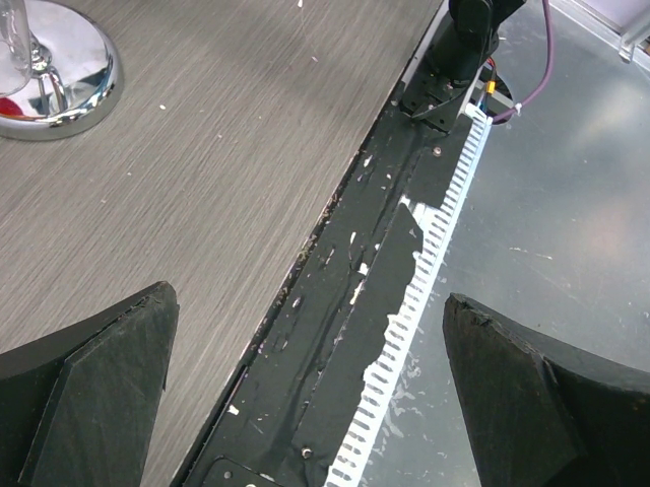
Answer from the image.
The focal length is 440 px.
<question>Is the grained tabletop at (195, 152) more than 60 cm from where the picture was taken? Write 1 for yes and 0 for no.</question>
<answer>0</answer>
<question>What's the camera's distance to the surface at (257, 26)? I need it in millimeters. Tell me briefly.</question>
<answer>Relative to the camera, the surface at (257, 26) sits at a depth of 502 mm.</answer>
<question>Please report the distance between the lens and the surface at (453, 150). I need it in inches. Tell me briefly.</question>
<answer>The estimated depth of the surface at (453, 150) from the camera is 20.5 in.</answer>
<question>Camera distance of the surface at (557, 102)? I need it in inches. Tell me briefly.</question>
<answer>The distance between the lens and the surface at (557, 102) is 24.1 in.</answer>
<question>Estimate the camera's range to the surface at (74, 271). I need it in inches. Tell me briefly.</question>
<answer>Looking through the camera, the surface at (74, 271) is about 14.1 in away.</answer>
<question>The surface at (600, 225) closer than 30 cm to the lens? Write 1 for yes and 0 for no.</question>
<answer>0</answer>
